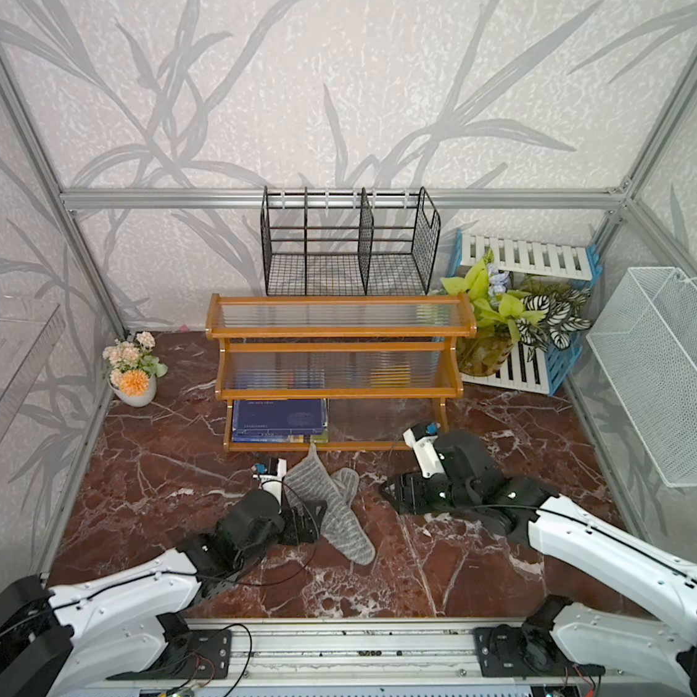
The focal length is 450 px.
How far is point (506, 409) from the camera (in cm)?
107.3
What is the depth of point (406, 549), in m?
0.865
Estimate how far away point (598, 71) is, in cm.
80.6
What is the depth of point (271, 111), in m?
0.851
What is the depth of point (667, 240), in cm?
86.0
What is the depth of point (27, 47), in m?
0.765
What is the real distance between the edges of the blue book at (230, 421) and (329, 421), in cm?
21.6
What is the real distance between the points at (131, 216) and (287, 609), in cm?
87.1
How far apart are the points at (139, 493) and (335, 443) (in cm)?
42.4
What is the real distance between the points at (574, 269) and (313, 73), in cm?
66.1
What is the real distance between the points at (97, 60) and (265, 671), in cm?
107.0
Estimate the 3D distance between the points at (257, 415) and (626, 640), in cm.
72.1
